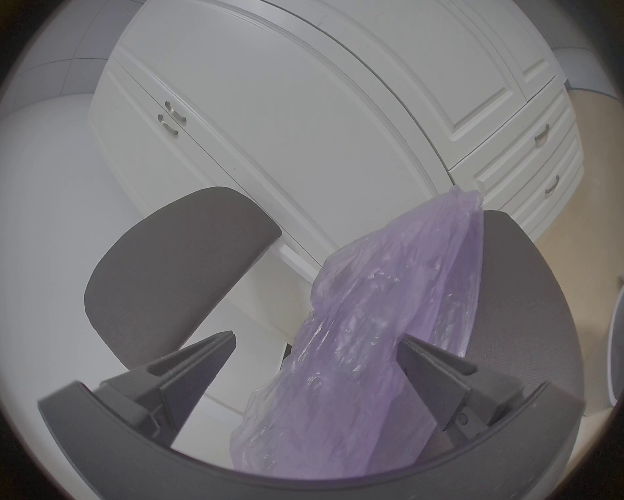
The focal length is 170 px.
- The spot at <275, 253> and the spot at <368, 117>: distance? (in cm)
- roughly 36.2 cm
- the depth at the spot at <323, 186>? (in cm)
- roughly 37.5 cm
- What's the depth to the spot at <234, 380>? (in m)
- roughly 0.606 m
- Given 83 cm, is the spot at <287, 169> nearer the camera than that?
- yes
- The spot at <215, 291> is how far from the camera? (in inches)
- roughly 9.8 in
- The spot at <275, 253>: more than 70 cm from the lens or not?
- no
